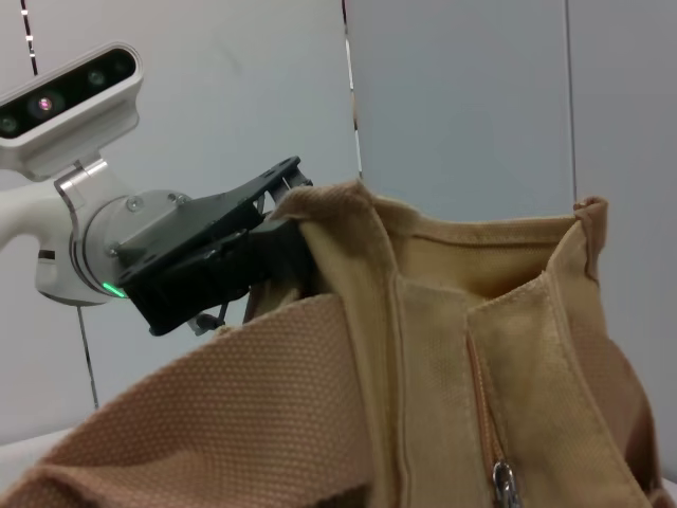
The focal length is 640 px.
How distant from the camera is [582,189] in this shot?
614mm

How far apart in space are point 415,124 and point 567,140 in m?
0.247

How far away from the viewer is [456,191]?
0.782 metres

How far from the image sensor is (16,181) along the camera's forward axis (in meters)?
0.729

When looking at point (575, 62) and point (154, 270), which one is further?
point (575, 62)

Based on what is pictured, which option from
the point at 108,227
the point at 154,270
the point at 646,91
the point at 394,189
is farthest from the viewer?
the point at 394,189

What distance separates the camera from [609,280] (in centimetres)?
60.6

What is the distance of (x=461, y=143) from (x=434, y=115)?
6.0 centimetres

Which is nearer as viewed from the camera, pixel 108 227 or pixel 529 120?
pixel 108 227

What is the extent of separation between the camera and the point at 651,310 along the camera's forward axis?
1.876ft

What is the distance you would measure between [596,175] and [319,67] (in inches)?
17.39

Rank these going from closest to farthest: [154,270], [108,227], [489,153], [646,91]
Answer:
[154,270] → [108,227] → [646,91] → [489,153]

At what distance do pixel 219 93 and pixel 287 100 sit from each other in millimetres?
95

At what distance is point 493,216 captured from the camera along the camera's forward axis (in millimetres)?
731

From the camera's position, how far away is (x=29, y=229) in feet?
1.447

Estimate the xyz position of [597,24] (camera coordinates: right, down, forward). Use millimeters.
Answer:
(220, -202, 566)

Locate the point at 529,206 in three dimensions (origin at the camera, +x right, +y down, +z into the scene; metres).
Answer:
(0.195, -0.052, 0.681)

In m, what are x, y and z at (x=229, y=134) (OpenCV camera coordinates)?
(-0.153, -0.159, 0.844)

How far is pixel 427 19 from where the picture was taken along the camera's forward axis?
30.15 inches

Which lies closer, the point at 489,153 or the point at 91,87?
the point at 91,87

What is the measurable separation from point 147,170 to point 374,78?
329mm

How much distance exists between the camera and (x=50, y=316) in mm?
754

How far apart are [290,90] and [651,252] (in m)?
0.515
